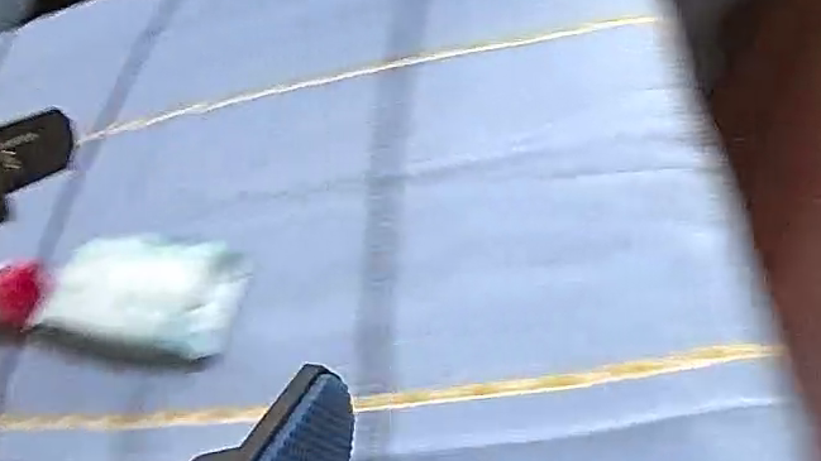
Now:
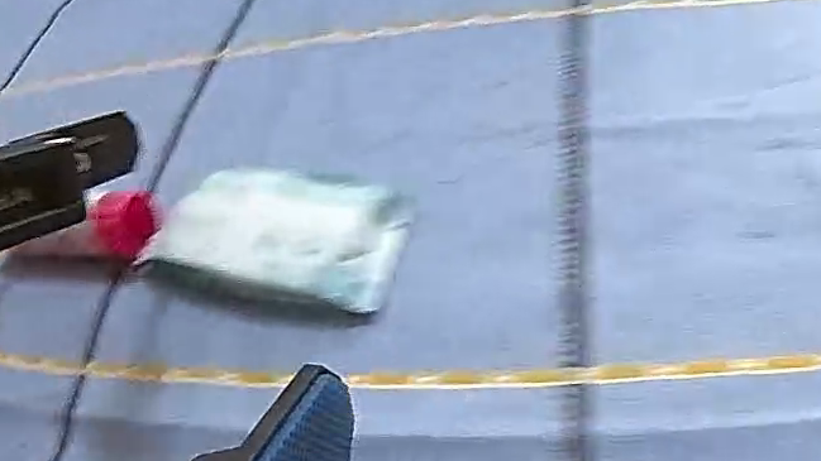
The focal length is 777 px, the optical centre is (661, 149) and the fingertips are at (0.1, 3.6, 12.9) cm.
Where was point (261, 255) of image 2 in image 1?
[120, 313]
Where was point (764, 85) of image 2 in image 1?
[557, 117]
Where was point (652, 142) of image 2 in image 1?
[451, 182]
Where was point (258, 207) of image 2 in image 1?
[120, 271]
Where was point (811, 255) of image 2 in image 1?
[588, 277]
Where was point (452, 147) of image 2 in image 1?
[283, 202]
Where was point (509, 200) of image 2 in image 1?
[328, 246]
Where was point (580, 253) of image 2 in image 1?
[387, 291]
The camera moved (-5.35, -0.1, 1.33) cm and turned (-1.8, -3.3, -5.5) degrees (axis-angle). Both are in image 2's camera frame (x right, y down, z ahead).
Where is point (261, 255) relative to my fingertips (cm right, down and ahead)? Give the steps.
Match in image 1: (120, 313)
Lens distortion: too large to triangulate
Depth ≈ 20.9 cm
Right of the camera ≈ -12.0 cm
Down from the camera ≈ 3.2 cm
Offset = (right, down, depth) − fingertips = (-12.0, 3.2, 20.9) − (0.1, 3.6, 12.9) = (-12.1, -0.4, 8.0) cm
Between the fingers? no
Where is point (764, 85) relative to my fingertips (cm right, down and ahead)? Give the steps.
Match in image 1: (557, 117)
Lens distortion: small
With the camera's turn undone = (557, 117) rotated by (1.8, 3.3, 5.5) degrees = (607, 85)
Parallax in x = 607 − 764 = -157 px
Pixels from centre = 607 − 661 = -54 px
Depth = (focal length × move right − pixels from centre × move ahead) / parallax = (777 × (-5.35) − (-54) × 1.33) / (-157) = (-4156.95 − (-71.82)) / (-157) = -4085.13 / (-157) = 26.0 cm
Right of the camera = (x − centre x) × depth / focal length = (764 − 661) × 26.0 / 777 = 3.4 cm
Down from the camera = (y − centre y) × depth / focal length = (85 − 149) × 26.0 / 777 = -2.1 cm
Offset = (right, down, depth) − fingertips = (3.4, -2.1, 26.0) − (0.1, 3.6, 12.9) = (3.3, -5.7, 13.1) cm
Between the fingers? no
